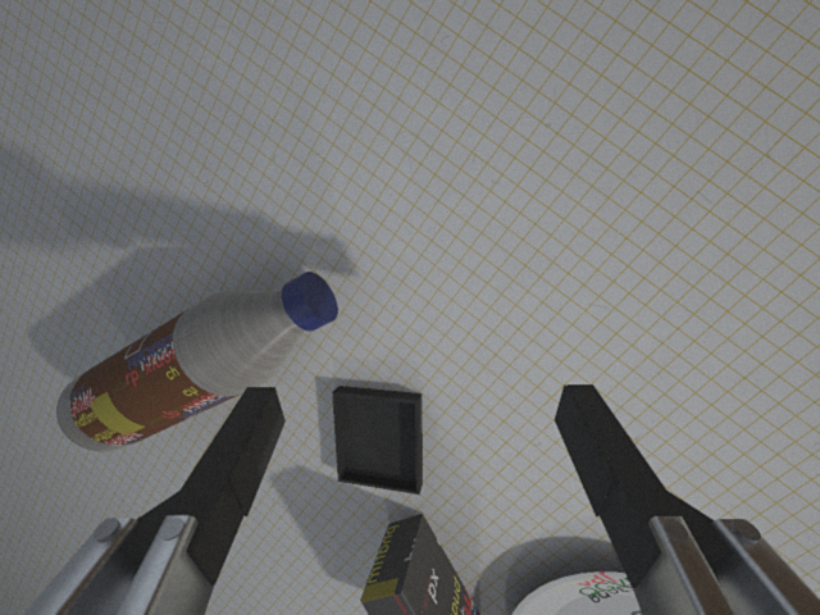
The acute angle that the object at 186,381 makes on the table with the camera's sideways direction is 27 degrees.
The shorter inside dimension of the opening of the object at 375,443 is 2.0 inches.
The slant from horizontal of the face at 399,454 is 0 degrees.
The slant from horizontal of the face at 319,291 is 90 degrees.
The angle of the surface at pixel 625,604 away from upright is 90 degrees.
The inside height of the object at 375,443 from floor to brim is 0.3 inches.
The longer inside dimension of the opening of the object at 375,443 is 2.4 inches.
